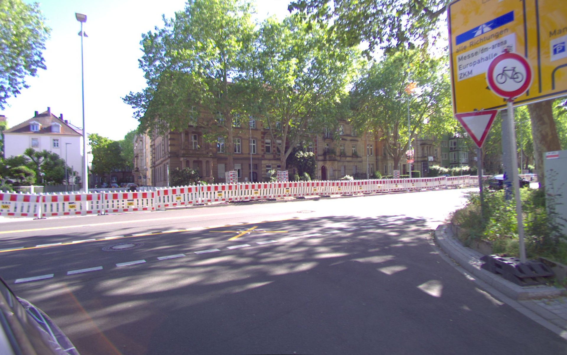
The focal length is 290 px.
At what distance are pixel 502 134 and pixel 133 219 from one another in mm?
67939

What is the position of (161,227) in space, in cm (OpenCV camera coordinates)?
(-379, 159, 949)

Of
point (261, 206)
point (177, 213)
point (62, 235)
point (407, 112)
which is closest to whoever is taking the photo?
point (62, 235)

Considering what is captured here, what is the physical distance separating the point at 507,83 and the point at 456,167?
3200 inches

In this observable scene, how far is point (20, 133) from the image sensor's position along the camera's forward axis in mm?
55925

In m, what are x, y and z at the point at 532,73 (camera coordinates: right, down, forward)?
(3.26, -1.28, 3.79)

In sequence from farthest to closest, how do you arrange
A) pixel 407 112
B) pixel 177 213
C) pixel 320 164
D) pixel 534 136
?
pixel 320 164 → pixel 407 112 → pixel 177 213 → pixel 534 136

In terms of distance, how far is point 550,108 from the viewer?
353 inches

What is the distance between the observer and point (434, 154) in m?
68.4

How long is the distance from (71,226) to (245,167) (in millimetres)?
33310

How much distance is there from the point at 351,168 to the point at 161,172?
33.1 m

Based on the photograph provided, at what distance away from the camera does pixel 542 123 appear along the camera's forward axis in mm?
9030

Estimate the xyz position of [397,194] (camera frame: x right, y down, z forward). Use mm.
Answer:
(9603, 1401, 23837)

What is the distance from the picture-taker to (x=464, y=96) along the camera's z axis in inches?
304

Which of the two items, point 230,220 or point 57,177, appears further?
point 57,177

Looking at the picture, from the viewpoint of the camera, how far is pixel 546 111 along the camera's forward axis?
8.97 metres

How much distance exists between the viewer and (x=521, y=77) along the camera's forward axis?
3.82 meters

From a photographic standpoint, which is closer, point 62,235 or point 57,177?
point 62,235

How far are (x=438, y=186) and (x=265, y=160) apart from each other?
80.2 feet

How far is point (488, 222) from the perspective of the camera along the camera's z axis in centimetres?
559

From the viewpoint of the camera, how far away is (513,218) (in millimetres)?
5459

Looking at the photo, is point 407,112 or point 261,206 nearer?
point 261,206

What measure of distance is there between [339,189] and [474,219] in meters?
14.4
